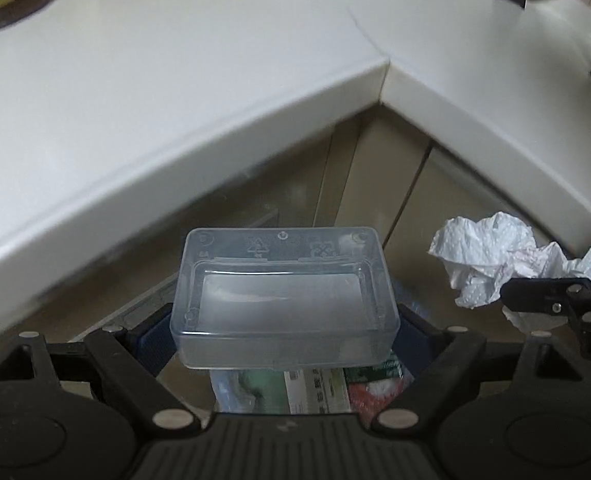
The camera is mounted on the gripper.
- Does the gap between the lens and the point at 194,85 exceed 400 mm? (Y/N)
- N
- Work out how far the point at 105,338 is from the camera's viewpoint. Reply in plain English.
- In camera coordinates, the point at 105,338 has a depth of 92 mm.
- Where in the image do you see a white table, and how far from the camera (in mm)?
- 172,59, 239 mm
